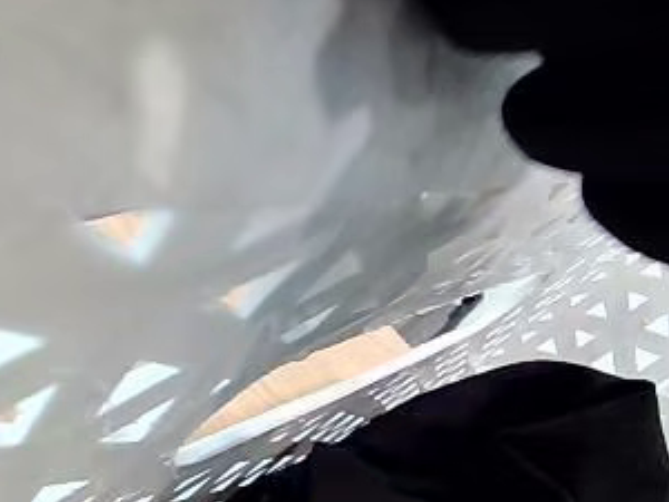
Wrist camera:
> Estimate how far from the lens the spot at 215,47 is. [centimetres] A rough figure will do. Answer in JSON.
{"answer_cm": 5}
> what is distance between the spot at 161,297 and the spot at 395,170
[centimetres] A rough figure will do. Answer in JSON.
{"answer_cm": 3}
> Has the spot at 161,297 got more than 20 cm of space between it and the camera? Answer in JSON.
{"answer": false}
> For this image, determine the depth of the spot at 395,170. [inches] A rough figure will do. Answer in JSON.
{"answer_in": 3}
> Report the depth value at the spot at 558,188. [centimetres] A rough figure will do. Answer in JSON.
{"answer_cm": 11}
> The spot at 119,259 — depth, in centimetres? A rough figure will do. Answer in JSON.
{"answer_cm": 6}
